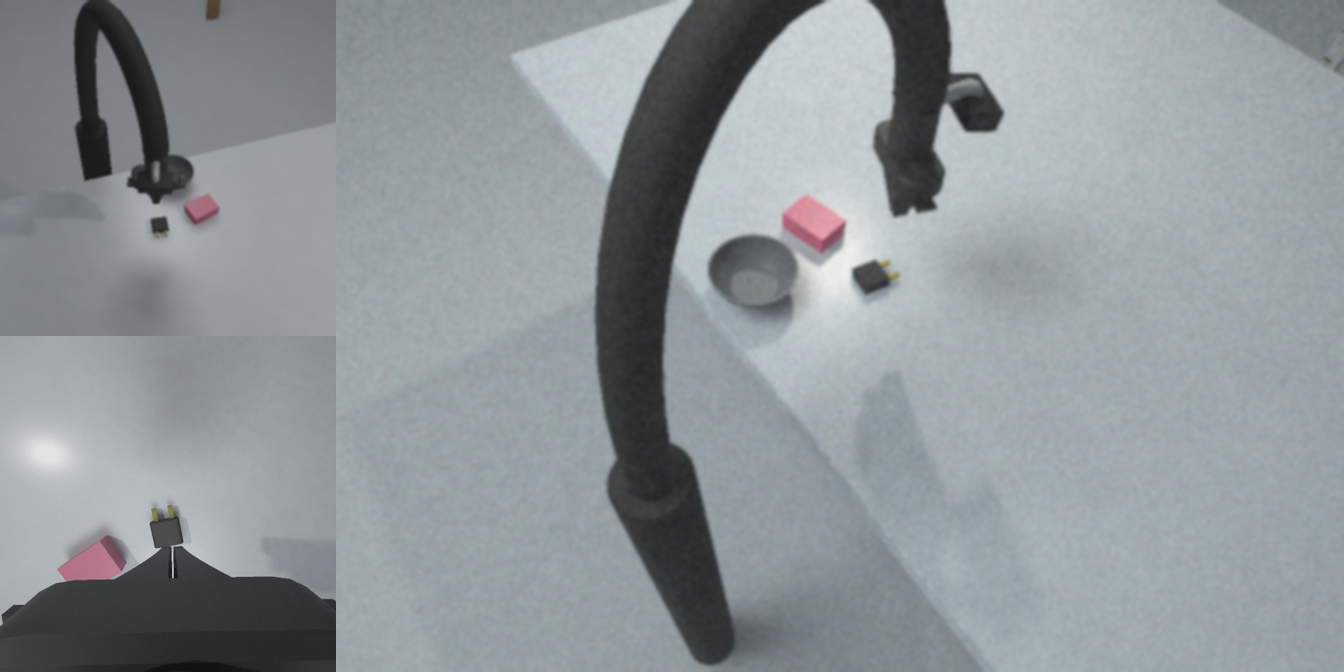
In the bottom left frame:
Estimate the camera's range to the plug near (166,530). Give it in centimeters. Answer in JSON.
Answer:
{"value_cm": 24.6}
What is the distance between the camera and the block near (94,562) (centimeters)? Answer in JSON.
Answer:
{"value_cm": 24.3}
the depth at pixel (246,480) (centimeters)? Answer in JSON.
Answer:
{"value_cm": 25.1}
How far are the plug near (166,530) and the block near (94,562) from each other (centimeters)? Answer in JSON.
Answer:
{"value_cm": 10.2}
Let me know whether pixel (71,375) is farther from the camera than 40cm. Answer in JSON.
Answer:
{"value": false}
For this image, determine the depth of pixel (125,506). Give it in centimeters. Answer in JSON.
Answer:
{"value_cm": 26.0}
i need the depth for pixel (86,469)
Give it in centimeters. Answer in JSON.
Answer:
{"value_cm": 25.4}
